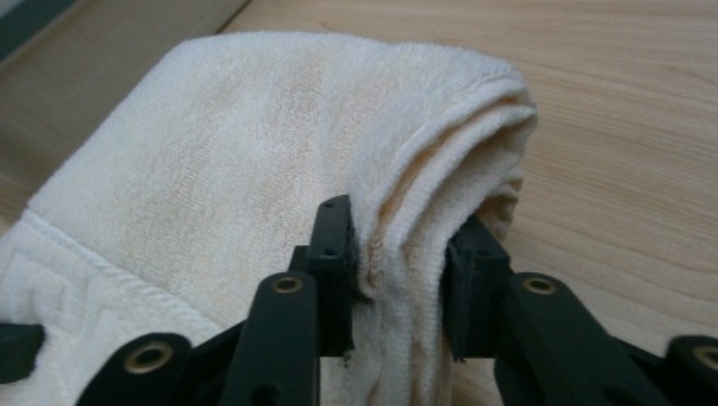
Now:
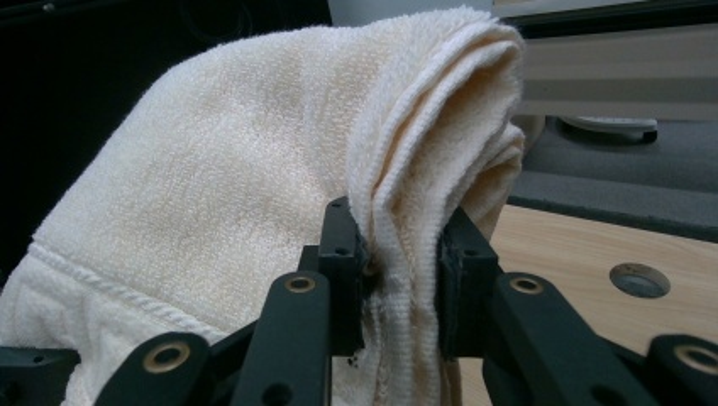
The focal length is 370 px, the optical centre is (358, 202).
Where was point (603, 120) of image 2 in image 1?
out of view
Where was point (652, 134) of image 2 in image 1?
out of view
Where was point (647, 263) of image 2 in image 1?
out of view
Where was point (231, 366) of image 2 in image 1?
on the gripper
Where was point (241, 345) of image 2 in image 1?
on the gripper
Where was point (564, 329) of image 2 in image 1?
on the gripper
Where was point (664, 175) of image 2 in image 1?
out of view
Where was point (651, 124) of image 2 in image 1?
out of view
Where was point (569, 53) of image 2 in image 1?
out of view
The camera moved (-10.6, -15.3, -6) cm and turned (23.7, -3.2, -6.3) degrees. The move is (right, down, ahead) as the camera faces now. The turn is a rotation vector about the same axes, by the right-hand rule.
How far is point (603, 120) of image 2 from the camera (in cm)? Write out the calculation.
Same point in image 1: out of view, so can't triangulate
Depth by eye ≈ 159.6 cm
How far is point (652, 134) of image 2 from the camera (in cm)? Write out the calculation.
Same point in image 1: out of view, so can't triangulate
Depth by eye ≈ 154.6 cm
